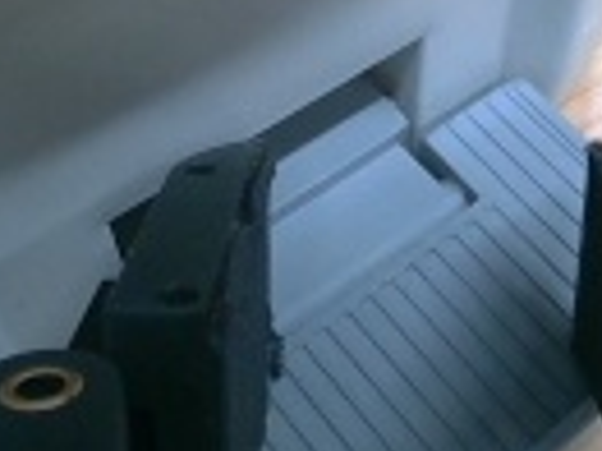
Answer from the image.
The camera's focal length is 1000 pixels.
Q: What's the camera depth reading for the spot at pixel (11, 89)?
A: 77 millimetres
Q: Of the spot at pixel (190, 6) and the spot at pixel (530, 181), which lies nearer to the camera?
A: the spot at pixel (190, 6)
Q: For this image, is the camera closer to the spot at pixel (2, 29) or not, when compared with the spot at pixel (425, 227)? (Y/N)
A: Y
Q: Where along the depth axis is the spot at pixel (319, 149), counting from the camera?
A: 110 millimetres
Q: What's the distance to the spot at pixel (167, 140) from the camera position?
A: 96 millimetres
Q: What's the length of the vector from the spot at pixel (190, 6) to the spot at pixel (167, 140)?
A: 16 millimetres
